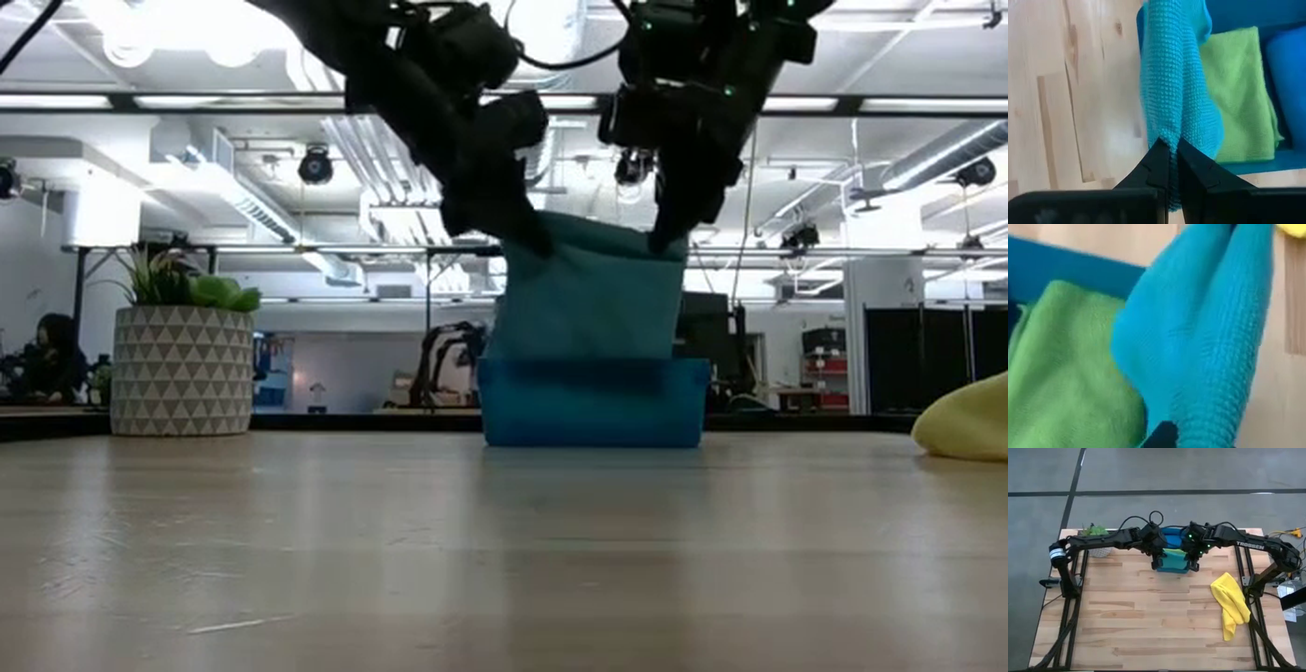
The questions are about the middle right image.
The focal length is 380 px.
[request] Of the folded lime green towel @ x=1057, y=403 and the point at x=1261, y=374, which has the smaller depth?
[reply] The folded lime green towel @ x=1057, y=403 is closer.
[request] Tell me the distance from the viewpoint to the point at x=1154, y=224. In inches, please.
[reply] I'd estimate 14.0 inches.
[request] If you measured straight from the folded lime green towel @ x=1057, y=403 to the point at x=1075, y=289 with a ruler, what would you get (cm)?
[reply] Roughly 8.5 centimeters.
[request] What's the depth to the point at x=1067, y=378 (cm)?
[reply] I'd say 24.9 centimeters.
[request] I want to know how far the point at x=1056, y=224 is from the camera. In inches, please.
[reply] It's about 13.6 inches away.
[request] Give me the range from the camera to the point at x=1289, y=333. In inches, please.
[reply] 12.3 inches from the camera.
